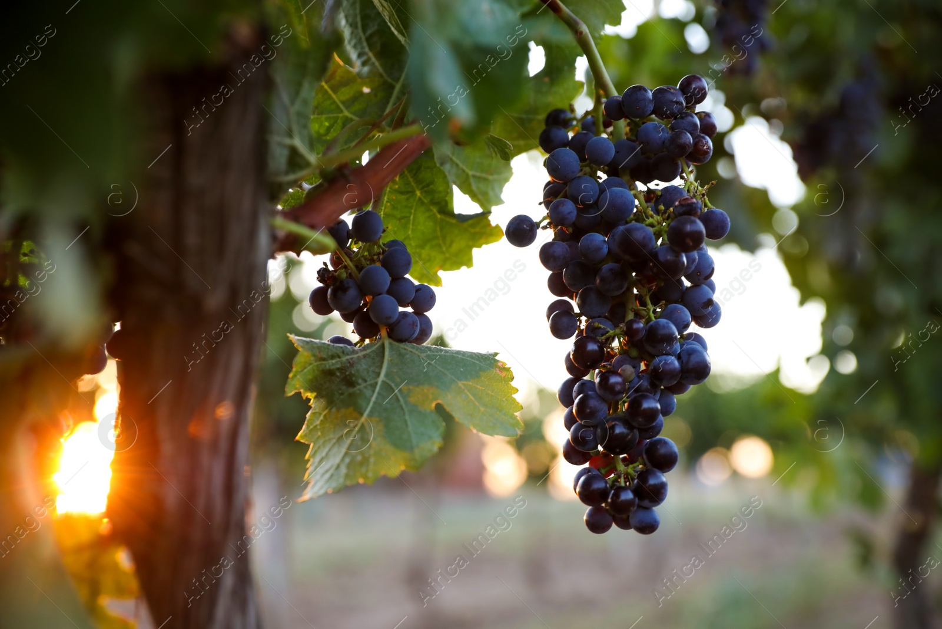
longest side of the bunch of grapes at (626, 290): 197 millimeters
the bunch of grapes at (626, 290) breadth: 94 millimeters
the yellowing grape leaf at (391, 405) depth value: 371 millimeters
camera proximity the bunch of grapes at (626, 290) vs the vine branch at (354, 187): the vine branch
